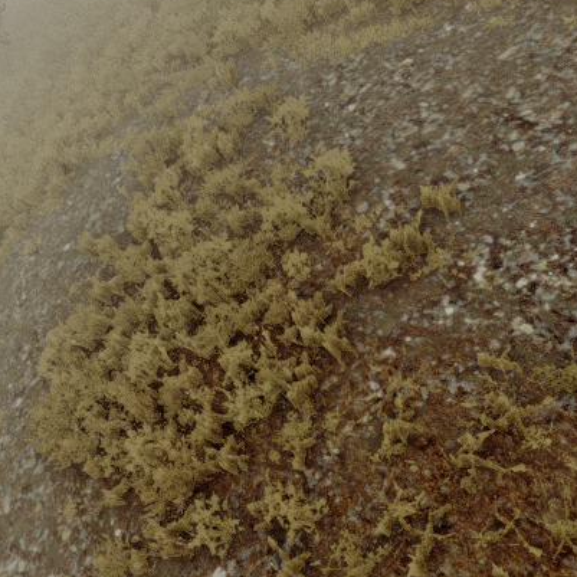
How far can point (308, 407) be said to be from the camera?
15.6 ft

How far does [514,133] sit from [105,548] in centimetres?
679

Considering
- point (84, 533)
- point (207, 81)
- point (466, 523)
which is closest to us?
point (466, 523)

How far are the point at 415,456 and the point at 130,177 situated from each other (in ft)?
25.5

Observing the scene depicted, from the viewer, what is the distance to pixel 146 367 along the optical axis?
5826 millimetres

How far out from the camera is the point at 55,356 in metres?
6.59

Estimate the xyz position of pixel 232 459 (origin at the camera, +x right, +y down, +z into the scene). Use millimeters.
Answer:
(-609, 1835, 4750)

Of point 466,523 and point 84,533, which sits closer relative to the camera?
point 466,523

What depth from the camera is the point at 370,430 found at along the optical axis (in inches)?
179

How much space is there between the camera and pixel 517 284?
192 inches

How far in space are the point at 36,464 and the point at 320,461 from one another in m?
4.19

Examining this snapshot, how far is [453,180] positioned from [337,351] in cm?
232

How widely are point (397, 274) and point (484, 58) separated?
360 cm

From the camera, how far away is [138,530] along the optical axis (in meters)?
4.80

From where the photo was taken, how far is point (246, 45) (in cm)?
1021

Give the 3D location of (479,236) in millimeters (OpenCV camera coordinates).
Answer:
(2013, -530, 5352)

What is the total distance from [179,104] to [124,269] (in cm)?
491

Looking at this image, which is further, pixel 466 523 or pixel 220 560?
pixel 220 560

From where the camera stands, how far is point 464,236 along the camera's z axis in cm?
543

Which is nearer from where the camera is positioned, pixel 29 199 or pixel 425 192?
pixel 425 192

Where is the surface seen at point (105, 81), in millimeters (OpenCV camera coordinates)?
(-4765, -5325, 11797)

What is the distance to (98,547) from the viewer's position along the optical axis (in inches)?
173

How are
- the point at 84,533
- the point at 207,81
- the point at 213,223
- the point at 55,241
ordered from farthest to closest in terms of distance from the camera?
the point at 207,81 > the point at 55,241 > the point at 213,223 > the point at 84,533
